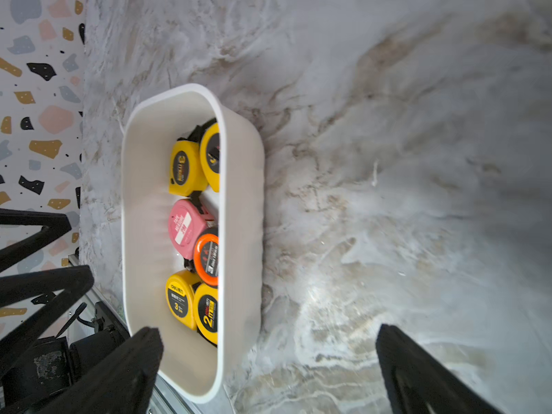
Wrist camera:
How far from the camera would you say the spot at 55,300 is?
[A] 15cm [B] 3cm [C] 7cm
[A] 15cm
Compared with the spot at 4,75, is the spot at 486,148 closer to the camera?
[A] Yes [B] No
[A] Yes
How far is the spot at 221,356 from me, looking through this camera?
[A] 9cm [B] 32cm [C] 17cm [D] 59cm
[C] 17cm
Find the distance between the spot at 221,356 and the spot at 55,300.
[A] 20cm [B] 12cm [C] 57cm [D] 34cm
[B] 12cm
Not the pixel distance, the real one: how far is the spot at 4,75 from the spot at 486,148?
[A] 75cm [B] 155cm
[A] 75cm
